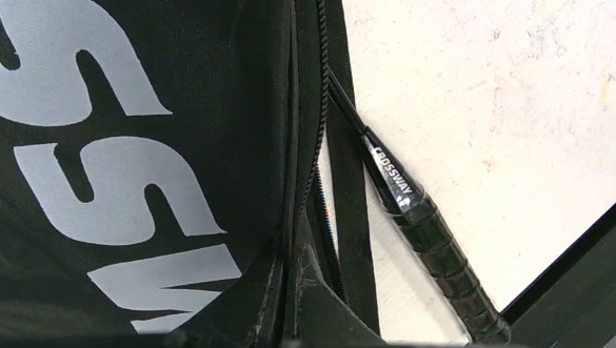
what depth is the bag at <71, 130> at
Answer in centimeters. A rough figure will do.
18 centimetres
what depth is pixel <179, 82> at
Answer in centimeters. A rough figure will do.
19 centimetres
what depth is pixel <475, 234> at
Answer in centimeters. A rough figure will do.
30 centimetres
